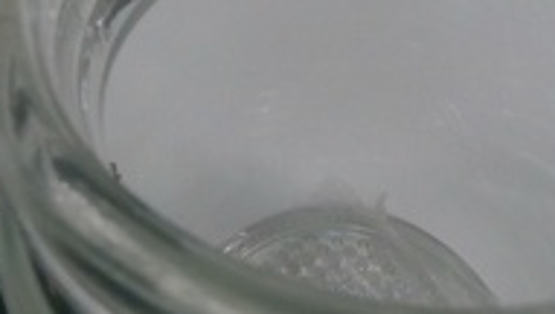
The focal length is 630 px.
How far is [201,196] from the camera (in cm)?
15.6

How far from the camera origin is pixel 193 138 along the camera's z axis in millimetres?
168

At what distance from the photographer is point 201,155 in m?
0.17

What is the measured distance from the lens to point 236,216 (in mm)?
150

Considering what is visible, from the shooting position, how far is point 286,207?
153mm

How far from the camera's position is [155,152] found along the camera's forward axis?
6.51 inches

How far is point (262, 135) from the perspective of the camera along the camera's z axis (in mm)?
169

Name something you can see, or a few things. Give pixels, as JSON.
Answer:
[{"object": "glass jar", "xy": [434, 172]}]
